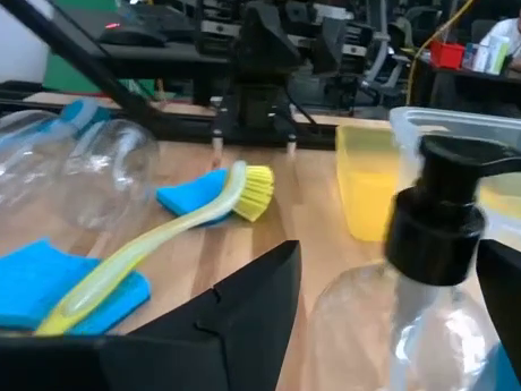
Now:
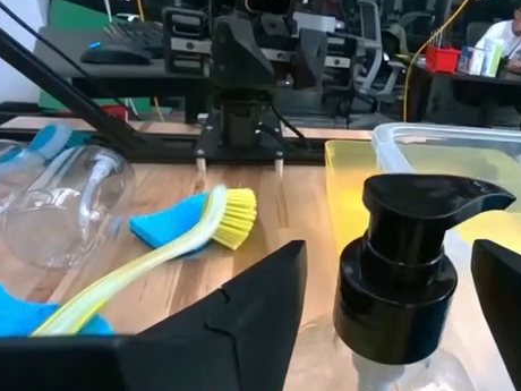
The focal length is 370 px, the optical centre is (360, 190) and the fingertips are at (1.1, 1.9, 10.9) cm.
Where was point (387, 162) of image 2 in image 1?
[403, 141]
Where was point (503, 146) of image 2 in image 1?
[509, 135]
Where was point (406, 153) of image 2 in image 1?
[419, 134]
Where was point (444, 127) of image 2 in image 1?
[456, 113]
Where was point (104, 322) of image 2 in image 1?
[141, 277]
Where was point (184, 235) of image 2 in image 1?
[206, 205]
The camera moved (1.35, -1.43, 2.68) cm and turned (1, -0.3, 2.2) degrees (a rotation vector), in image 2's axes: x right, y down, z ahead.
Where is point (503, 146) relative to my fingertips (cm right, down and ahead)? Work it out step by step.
In image 1: (509, 135)
Lens distortion: small, but there's too little parallax to triangulate reliably
Depth by eye ≈ 29.3 cm
Right of the camera = (x - centre x) * depth / focal length = (503 - 360) * 29.3 / 370 = 11.3 cm
Down from the camera = (y - centre y) * depth / focal length = (146 - 190) * 29.3 / 370 = -3.5 cm
From the fingertips = (right, down, depth) - fingertips = (11.3, -3.5, 29.3) - (1.1, 1.9, 10.9) = (10.2, -5.4, 18.4) cm
Between the fingers? no
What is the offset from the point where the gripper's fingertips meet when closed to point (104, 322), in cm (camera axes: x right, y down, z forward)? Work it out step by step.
In image 1: (141, 277)
Lens distortion: small
Corrected for the turn = (141, 277) rotated by (-1, 0.3, -2.2) degrees = (146, 292)
Parallax in x = 146 - 104 = 42 px
Pixels from centre = 146 - 360 = -214 px
Depth = (focal length * move right - pixels from centre * move ahead) / parallax = (370 * 1.35 - (-214) * 2.68) / 42 = (499.5 - (-573.52)) / 42 = 1073.02 / 42 = 25.5 cm
Right of the camera ≈ -17.9 cm
Down from the camera ≈ 9.2 cm
From the fingertips = (right, down, depth) - fingertips = (-17.9, 9.2, 25.5) - (1.1, 1.9, 10.9) = (-19.0, 7.3, 14.6) cm
Between the fingers? no
